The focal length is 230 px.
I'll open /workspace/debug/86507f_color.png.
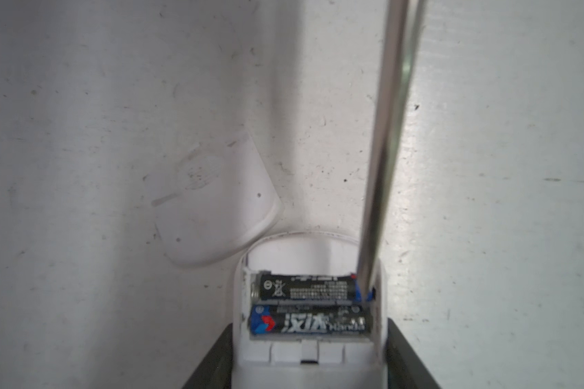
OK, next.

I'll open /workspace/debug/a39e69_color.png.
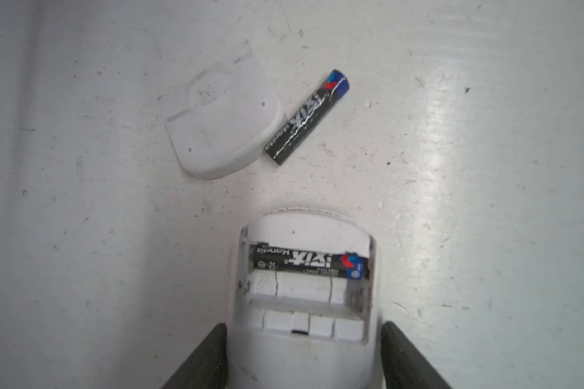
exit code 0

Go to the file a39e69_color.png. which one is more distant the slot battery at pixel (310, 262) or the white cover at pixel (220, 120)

The white cover

